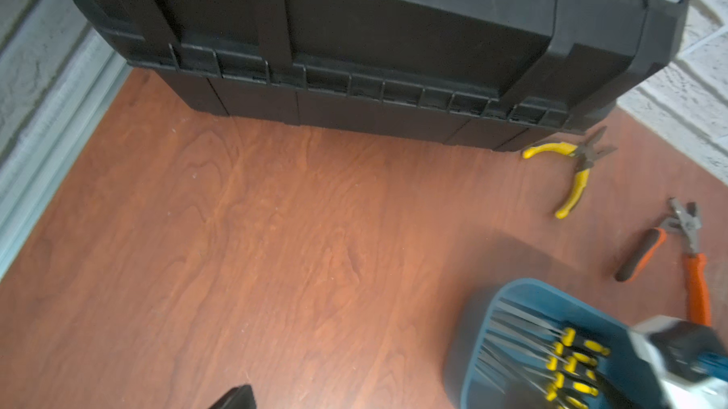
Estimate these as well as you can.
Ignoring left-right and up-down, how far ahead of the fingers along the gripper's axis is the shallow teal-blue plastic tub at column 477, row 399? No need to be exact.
It's 14 cm.
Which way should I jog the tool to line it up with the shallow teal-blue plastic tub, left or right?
Right, that's it.
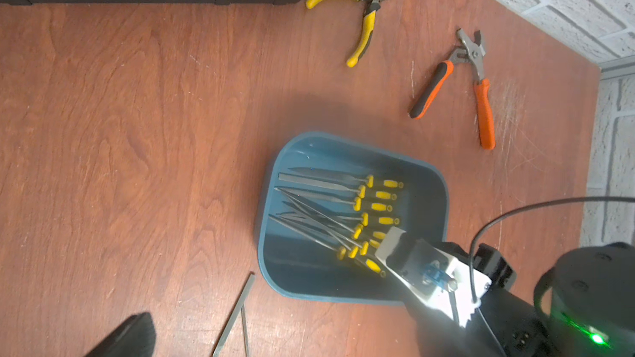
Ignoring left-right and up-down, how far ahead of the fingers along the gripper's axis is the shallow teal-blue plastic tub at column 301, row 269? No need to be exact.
It's 19 cm.
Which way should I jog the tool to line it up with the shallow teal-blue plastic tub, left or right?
Right, that's it.
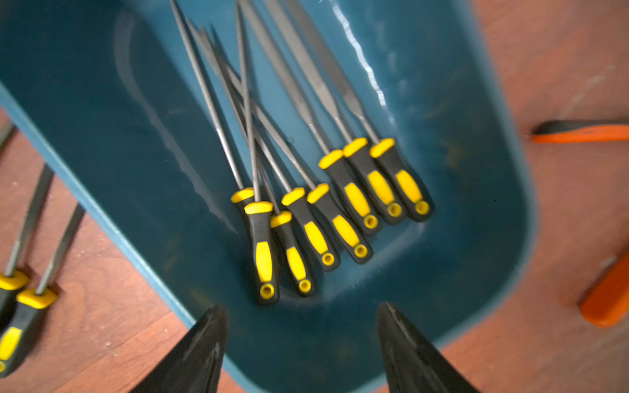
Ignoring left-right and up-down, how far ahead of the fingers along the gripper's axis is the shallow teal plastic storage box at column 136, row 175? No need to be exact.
It's 3 cm.
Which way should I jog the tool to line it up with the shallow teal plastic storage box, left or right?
Left, that's it.
